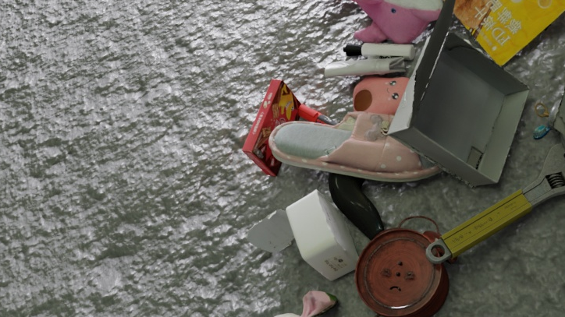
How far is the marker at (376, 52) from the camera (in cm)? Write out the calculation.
Edge pixels: (343, 48), (416, 52)
True size parallel to the image plane: about 12.1 cm
Size in pixels = sqrt((416 - 343)^2 + (52 - 48)^2) = 73 px
Focal length: about 720 px
Distance = focal length * true size / size in pixels = 720 * 12.1 / 73 = 119.3 cm
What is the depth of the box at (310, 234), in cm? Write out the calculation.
Edge pixels: (256, 246), (334, 204)
True size parallel to the image plane: about 12.6 cm
Size in pixels = sqrt((334 - 256)^2 + (246 - 204)^2) = 89 px
Distance = focal length * true size / size in pixels = 720 * 12.6 / 89 = 101.9 cm
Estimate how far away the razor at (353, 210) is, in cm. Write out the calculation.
Edge pixels: (337, 174), (369, 240)
True size parallel to the image plane: about 10.8 cm
Size in pixels = sqrt((369 - 337)^2 + (240 - 174)^2) = 73 px
Distance = focal length * true size / size in pixels = 720 * 10.8 / 73 = 106.5 cm
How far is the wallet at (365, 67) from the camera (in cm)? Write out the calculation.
Edge pixels: (323, 69), (406, 65)
True size parallel to the image plane: about 13.3 cm
Size in pixels = sqrt((406 - 323)^2 + (69 - 65)^2) = 83 px
Distance = focal length * true size / size in pixels = 720 * 13.3 / 83 = 115.4 cm
